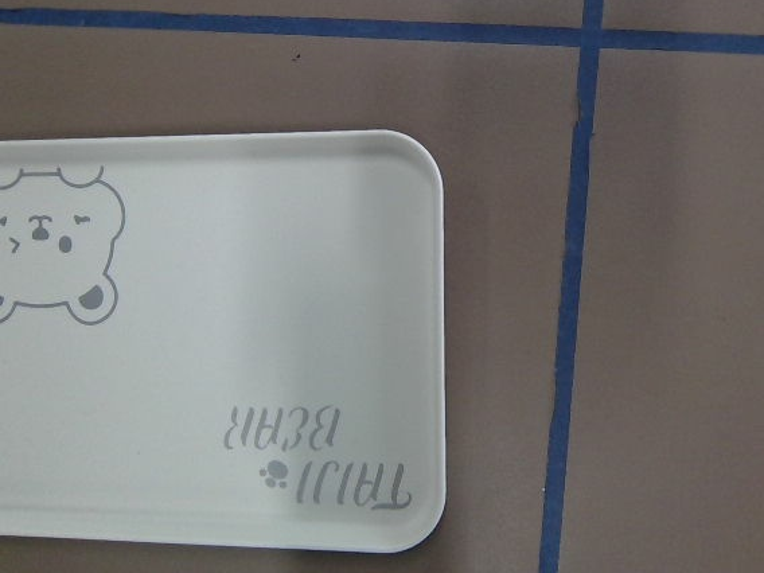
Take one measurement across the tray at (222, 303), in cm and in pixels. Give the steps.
Physical size ≈ 22.5 cm
Edges: (222, 136), (222, 544)
Apparent size = 544 − 136 = 408 px
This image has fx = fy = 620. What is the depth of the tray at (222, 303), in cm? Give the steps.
Depth = focal length × physical size / apparent size = 620 × 22.5 / 408 = 34.2 cm
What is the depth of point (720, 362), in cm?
32.2
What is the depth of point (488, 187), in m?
0.33
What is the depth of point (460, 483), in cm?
33.4
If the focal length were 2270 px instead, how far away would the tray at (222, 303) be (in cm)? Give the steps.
Depth = focal length × physical size / apparent size = 2270 × 22.5 / 408 = 125.2 cm
